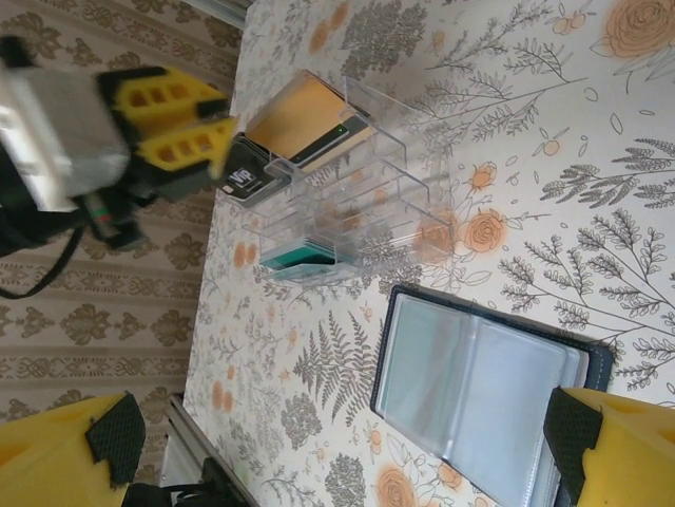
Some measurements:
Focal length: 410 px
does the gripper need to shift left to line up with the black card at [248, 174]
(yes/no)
yes

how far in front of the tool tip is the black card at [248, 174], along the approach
~290 millimeters

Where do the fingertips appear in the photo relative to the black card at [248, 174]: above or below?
below

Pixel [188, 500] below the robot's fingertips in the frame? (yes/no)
yes

